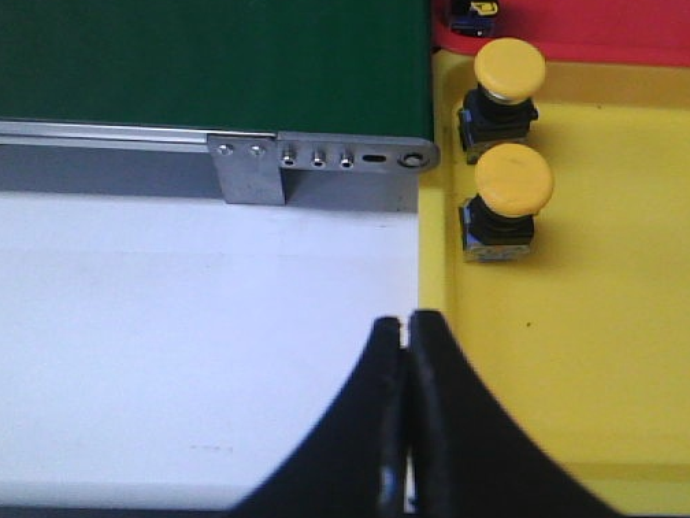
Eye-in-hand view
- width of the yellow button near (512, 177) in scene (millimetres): 37
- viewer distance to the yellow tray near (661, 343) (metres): 0.358
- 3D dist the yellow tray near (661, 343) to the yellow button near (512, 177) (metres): 0.129
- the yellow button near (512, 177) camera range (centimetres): 31.6
